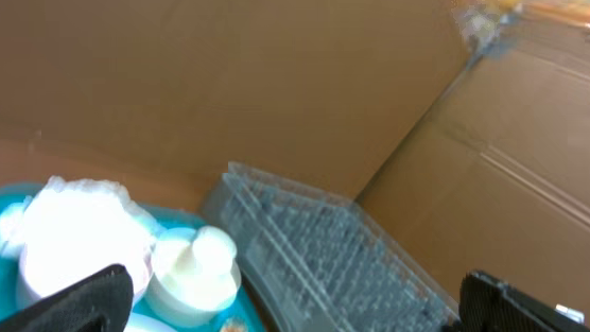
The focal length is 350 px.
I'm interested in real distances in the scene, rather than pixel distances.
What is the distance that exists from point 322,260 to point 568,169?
0.662 m

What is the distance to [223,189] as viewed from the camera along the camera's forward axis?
24.80 inches

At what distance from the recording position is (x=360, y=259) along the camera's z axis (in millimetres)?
822

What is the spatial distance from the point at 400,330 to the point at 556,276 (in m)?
0.451

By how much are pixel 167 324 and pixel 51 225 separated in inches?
6.53

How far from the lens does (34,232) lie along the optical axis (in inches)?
13.16

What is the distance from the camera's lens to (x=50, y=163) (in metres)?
0.511

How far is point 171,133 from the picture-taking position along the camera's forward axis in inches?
25.54

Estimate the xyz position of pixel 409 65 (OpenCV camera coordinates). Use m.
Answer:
(0.297, -0.263, 0.891)

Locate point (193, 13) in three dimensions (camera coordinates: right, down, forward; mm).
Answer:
(-161, -243, 543)

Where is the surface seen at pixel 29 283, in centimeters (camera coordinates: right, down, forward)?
(-22.6, 10.0, 29.2)

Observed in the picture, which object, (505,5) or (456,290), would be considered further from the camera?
(505,5)

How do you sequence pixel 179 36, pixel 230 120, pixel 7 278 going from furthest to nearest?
pixel 230 120 → pixel 179 36 → pixel 7 278

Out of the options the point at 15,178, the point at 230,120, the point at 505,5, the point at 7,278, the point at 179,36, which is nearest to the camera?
the point at 7,278

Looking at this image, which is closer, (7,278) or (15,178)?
(7,278)

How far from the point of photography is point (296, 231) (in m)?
0.755

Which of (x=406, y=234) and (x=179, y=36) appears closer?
(x=179, y=36)

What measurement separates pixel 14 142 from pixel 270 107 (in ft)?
1.429

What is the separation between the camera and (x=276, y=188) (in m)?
0.741

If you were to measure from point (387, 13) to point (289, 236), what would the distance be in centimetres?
52.8

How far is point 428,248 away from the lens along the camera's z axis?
3.240 ft

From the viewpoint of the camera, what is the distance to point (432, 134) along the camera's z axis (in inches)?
42.03

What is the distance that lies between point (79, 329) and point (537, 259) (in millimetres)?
1007
